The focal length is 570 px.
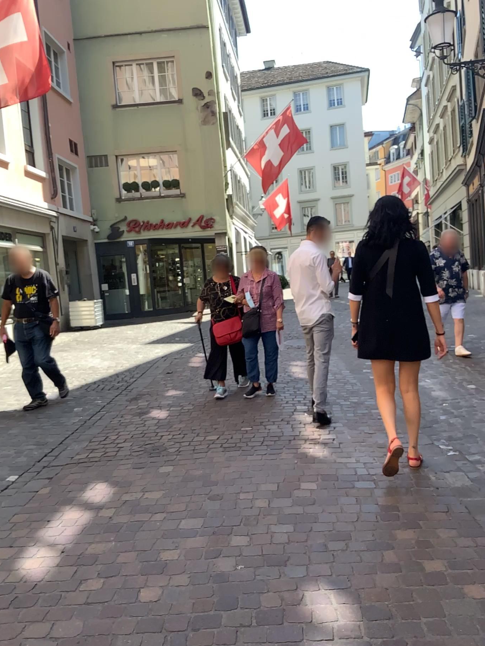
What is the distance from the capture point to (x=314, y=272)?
4836mm

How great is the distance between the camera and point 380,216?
343 centimetres

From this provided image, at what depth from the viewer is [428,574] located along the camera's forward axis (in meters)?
2.38

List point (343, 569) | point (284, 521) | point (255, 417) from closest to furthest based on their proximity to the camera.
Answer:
1. point (343, 569)
2. point (284, 521)
3. point (255, 417)

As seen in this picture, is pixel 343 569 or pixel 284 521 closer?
pixel 343 569

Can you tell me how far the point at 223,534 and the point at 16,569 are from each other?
0.99m

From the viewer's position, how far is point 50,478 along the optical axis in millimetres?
3900

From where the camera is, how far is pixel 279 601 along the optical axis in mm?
2250

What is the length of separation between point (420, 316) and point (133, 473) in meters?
2.14

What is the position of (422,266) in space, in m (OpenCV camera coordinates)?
(1.11, -0.35, 3.47)

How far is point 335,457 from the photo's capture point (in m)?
3.85

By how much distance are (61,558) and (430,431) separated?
2.81 metres

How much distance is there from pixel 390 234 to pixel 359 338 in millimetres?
686

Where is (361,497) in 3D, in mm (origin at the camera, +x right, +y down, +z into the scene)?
(670, 982, 3189)

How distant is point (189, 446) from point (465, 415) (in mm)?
2222

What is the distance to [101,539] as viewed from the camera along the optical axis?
114 inches

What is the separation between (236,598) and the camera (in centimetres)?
229

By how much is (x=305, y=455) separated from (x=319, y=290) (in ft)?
4.96

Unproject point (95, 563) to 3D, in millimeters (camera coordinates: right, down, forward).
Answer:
(-683, 1124, 2659)

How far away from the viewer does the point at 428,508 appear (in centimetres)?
301

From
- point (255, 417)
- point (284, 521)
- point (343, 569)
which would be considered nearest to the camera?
point (343, 569)
